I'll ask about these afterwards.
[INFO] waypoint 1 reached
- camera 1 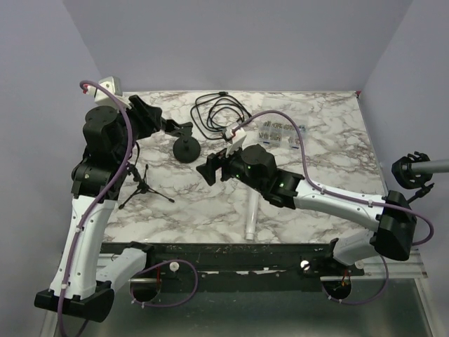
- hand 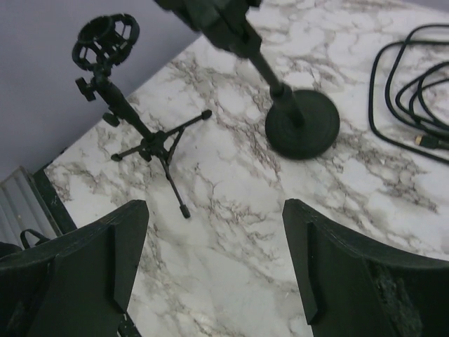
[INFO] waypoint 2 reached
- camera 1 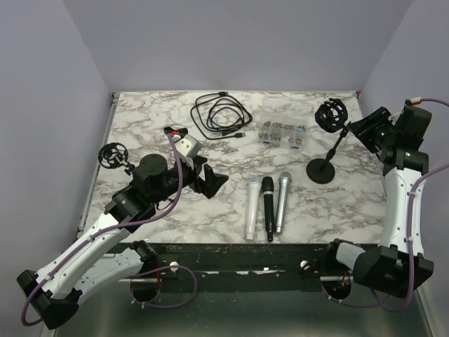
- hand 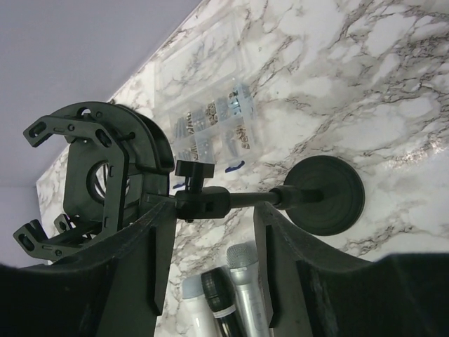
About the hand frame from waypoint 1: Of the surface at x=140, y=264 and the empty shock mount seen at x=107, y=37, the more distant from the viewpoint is the surface at x=140, y=264.
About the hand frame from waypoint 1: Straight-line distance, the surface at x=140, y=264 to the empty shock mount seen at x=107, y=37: 31 centimetres.
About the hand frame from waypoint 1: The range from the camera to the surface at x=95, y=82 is 31 centimetres.
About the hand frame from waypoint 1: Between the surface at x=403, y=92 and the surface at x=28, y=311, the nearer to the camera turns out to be the surface at x=28, y=311.
